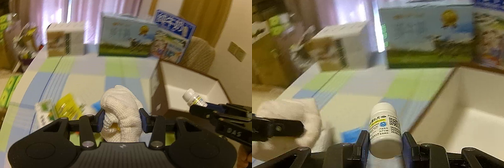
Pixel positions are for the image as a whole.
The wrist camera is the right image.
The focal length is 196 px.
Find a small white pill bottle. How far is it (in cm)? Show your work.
Location: (385, 130)
Edge pixels: (368, 131), (400, 130)
Apparent span = √((400 - 368)² + (131 - 130)²) = 32 px
Real span ≈ 2.2 cm
Depth = focal length × real span / apparent span = 196 × 2.2 / 32 = 13.5 cm
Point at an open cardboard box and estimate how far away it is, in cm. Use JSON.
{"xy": [503, 118], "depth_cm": 38.6}
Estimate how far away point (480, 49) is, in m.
0.580
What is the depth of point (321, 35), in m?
0.642
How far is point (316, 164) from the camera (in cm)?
8.7
